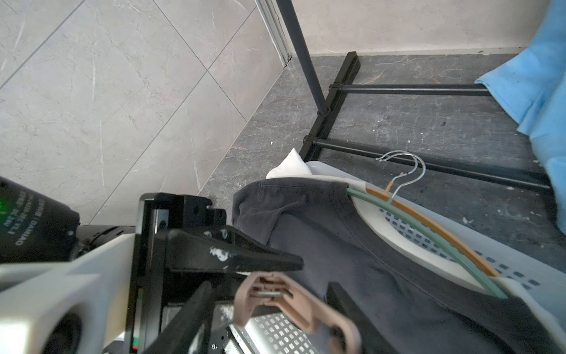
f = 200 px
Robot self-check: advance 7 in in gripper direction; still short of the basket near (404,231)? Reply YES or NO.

NO.

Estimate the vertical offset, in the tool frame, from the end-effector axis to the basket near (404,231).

3.0 in down.

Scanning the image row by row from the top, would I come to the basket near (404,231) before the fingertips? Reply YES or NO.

YES.

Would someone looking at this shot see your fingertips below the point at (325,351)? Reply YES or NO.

NO.

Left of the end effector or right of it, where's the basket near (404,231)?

Right.

